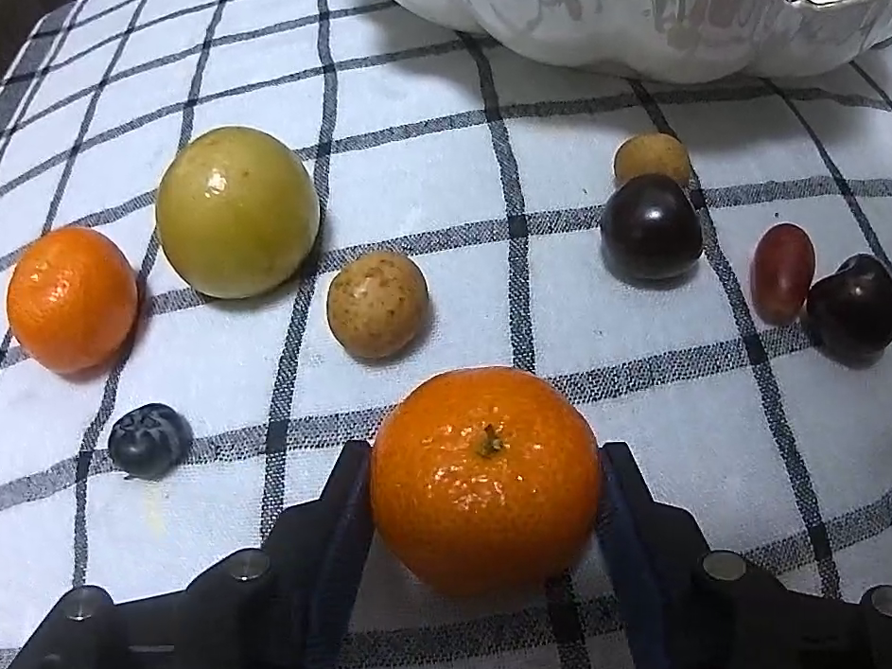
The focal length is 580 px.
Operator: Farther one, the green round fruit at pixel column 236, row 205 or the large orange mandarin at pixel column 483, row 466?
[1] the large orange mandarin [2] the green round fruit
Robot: 2
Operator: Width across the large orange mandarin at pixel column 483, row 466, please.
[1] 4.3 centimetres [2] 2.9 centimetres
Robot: 1
